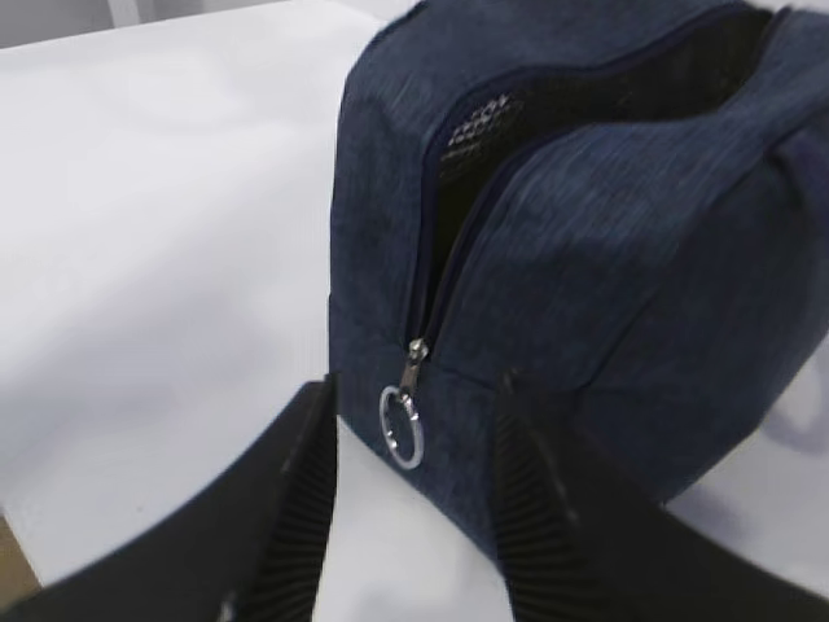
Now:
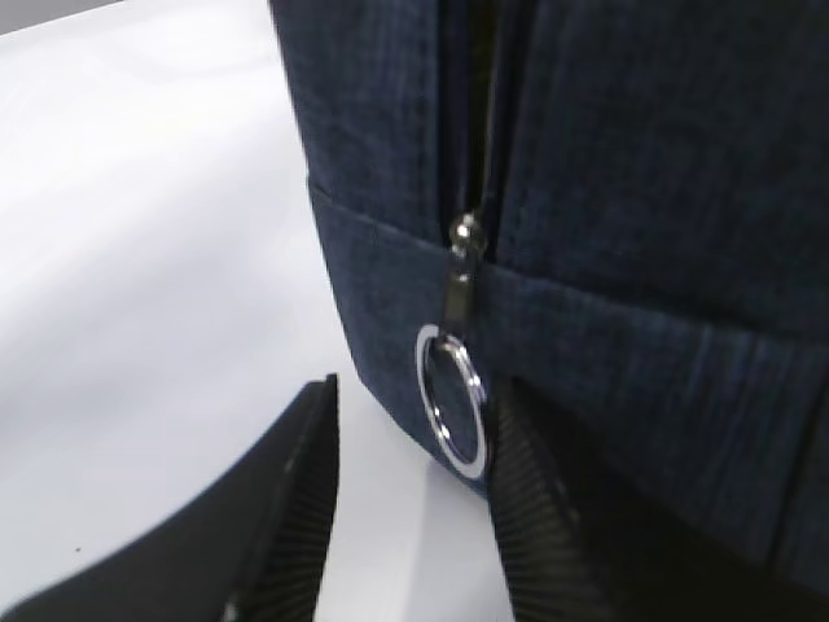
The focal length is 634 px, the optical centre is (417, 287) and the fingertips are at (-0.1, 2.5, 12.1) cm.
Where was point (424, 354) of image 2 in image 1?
[385, 401]
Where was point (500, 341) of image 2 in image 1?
[428, 399]
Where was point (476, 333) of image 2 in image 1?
[417, 394]
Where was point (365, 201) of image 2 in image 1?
[365, 320]
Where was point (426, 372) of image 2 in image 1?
[385, 410]
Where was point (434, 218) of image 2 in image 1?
[402, 336]
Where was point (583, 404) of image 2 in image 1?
[465, 433]
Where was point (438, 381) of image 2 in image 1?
[391, 415]
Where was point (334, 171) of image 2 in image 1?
[349, 303]
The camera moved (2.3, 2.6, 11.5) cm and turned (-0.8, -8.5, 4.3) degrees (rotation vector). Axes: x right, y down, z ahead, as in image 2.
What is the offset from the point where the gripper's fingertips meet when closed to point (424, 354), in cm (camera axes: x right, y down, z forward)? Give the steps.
Same point in image 1: (385, 401)
Lens distortion: too large to triangulate
Depth by eye: about 13.3 cm
Right of the camera = (x - centre x) * depth / focal length = (424 - 417) * 13.3 / 634 = 0.1 cm
Down from the camera = (y - centre y) * depth / focal length = (354 - 287) * 13.3 / 634 = 1.4 cm
Offset = (right, down, depth) - fingertips = (0.1, 1.4, 13.3) - (-0.1, 2.5, 12.1) = (0.2, -1.1, 1.2) cm
Between the fingers? no
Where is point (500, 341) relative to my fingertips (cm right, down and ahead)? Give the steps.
Same point in image 1: (428, 399)
Lens distortion: small
With the camera's turn undone = (428, 399) rotated by (0.8, 8.5, -4.3) degrees = (531, 387)
Parallax in y = 387 - 341 = 46 px
Pixels from centre = 387 - 287 = 100 px
Depth = (focal length * move down - pixels from centre * move ahead) / parallax = (634 * 2.6 - 100 * 11.5) / 46 = (1648.4 - 1150) / 46 = 498.4 / 46 = 10.8 cm
Right of the camera = (x - centre x) * depth / focal length = (500 - 417) * 10.8 / 634 = 1.4 cm
Down from the camera = (y - centre y) * depth / focal length = (341 - 287) * 10.8 / 634 = 0.9 cm
Offset = (right, down, depth) - fingertips = (1.4, 0.9, 10.8) - (-0.1, 2.5, 12.1) = (1.5, -1.6, -1.3) cm
Between the fingers? no
